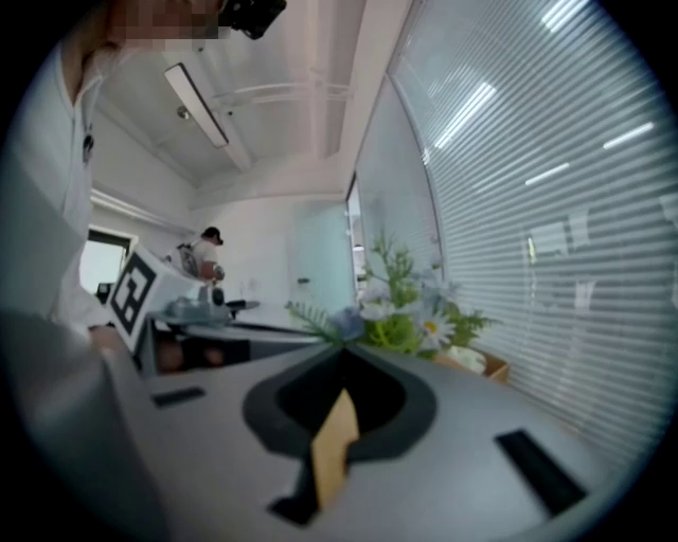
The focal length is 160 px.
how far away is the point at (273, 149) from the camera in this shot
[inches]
95.6
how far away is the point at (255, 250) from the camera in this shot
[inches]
95.9
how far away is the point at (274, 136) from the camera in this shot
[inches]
83.3
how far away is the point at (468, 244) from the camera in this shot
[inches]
17.4
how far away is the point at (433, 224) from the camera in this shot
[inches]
23.4
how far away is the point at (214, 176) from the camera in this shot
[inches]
98.3
